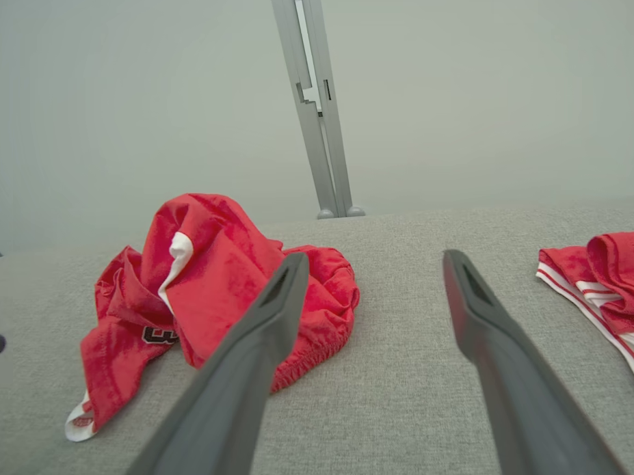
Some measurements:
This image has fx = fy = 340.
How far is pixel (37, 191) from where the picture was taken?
around 89.2 centimetres
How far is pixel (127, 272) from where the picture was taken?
around 24.9 centimetres
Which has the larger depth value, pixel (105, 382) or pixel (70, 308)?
pixel (70, 308)
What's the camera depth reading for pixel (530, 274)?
around 26.6 centimetres
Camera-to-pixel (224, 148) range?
around 73.3 centimetres
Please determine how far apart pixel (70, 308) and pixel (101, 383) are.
around 16.5 centimetres
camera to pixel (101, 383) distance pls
around 23.8 centimetres
